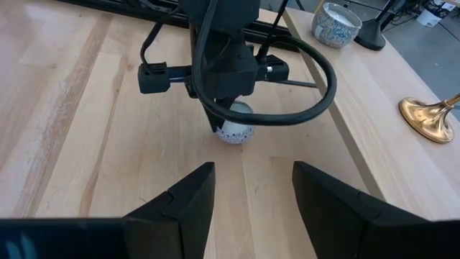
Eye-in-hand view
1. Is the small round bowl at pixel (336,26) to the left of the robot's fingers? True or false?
false
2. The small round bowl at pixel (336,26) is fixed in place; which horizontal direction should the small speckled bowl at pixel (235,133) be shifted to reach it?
right
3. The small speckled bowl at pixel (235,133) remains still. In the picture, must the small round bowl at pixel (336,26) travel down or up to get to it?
down
